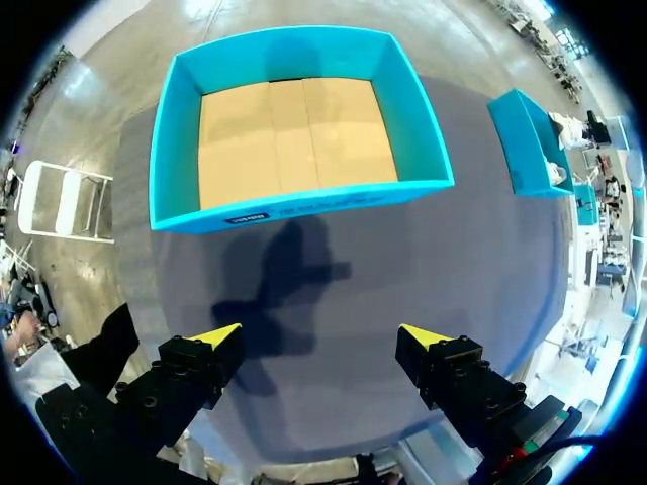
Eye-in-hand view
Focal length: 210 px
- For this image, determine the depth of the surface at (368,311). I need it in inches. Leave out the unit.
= 14.3
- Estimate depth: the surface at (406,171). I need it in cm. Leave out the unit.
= 32.3
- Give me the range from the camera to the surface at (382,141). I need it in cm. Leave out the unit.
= 35.4
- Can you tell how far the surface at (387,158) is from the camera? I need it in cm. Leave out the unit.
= 35.7
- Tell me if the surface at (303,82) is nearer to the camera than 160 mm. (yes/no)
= no
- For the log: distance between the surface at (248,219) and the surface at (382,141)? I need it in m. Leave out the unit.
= 0.278
